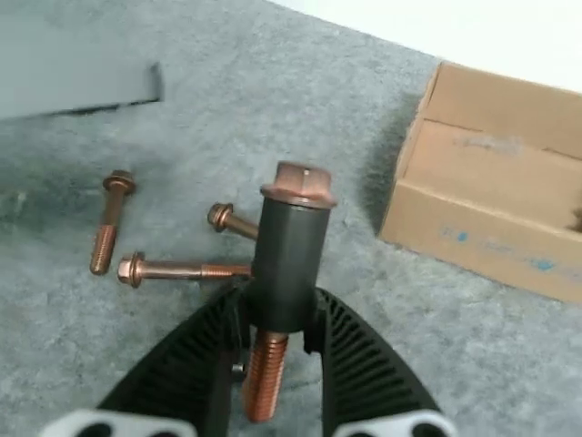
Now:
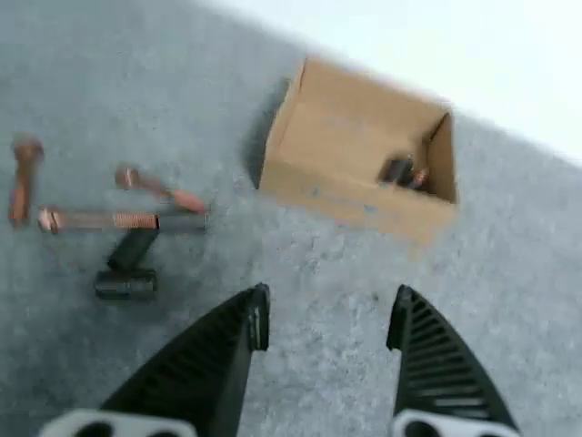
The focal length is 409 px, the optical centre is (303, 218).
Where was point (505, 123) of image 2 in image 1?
out of view
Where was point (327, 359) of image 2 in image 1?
out of view
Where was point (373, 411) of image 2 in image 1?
out of view
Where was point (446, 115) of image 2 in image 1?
out of view
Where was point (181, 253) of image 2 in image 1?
hidden
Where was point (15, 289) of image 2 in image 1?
[84, 357]
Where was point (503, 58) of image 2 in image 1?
out of view
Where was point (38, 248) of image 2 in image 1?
[116, 304]
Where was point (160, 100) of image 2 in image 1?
[264, 128]
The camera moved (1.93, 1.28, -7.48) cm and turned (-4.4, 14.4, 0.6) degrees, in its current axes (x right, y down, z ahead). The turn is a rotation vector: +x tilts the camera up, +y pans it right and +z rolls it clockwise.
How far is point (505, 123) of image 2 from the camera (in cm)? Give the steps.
Same point in image 1: out of view, so can't triangulate
Depth ≈ 49.1 cm
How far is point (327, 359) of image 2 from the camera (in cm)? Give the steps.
Same point in image 1: out of view, so can't triangulate
Depth ≈ 26.5 cm
